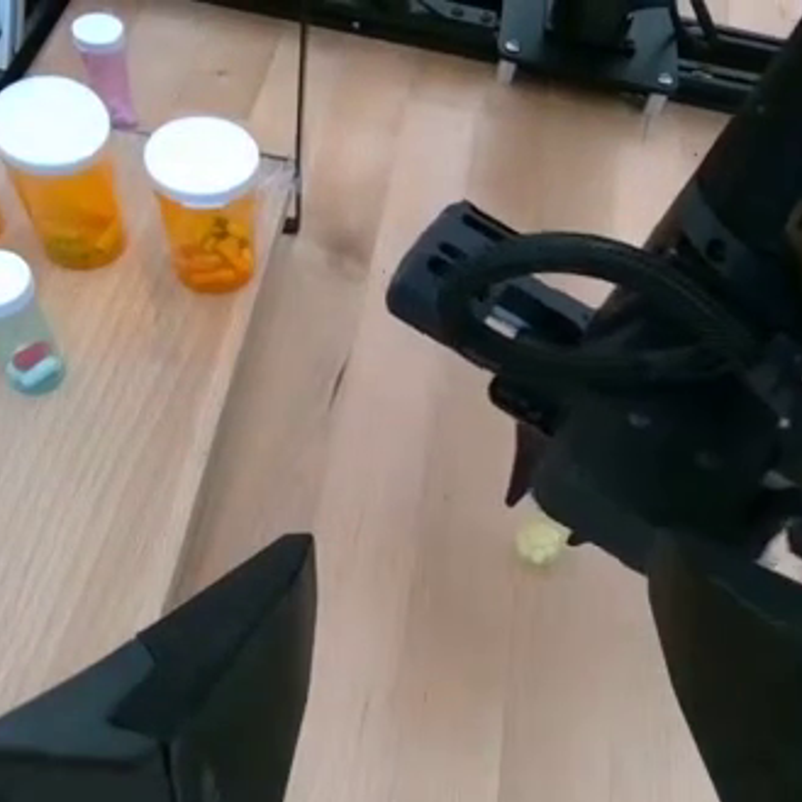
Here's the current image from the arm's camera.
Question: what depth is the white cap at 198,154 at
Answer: About 12.6in

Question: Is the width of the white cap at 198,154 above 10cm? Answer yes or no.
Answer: No

